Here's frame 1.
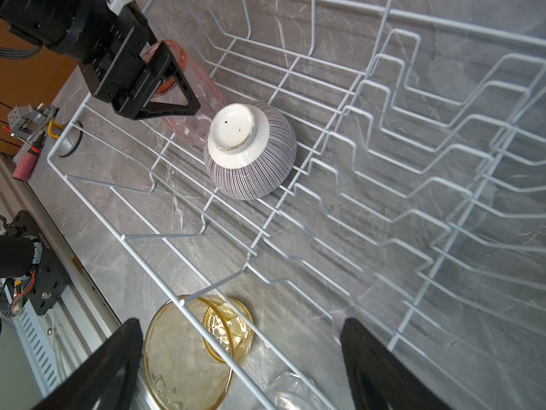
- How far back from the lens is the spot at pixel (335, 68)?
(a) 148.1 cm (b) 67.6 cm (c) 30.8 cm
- (c)
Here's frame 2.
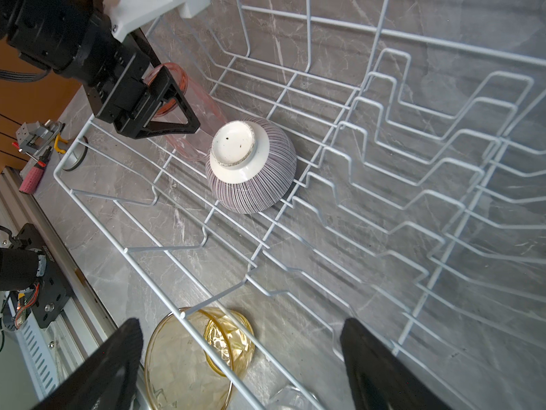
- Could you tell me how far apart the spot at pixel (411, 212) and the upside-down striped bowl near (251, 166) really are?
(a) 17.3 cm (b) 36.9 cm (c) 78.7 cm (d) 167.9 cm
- (a)
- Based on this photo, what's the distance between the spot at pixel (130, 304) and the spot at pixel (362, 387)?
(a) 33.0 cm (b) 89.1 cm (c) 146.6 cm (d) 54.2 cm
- (a)
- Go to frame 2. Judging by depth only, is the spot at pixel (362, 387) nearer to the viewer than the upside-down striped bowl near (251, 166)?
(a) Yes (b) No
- (a)
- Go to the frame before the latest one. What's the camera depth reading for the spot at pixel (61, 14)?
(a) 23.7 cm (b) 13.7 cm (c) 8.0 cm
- (b)
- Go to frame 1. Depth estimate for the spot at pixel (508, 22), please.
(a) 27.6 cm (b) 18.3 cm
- (a)
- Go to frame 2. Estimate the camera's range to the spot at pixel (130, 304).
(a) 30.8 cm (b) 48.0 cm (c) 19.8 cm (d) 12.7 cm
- (a)
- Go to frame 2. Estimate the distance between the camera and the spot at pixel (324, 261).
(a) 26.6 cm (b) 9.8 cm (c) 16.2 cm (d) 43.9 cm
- (a)
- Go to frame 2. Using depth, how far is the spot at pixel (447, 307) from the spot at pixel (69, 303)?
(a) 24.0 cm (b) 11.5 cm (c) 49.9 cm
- (c)
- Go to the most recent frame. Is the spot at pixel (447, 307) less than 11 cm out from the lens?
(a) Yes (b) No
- (b)
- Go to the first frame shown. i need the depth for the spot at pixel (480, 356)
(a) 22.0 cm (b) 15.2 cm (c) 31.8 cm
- (a)
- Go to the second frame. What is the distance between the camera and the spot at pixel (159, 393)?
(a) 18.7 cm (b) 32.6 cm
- (a)
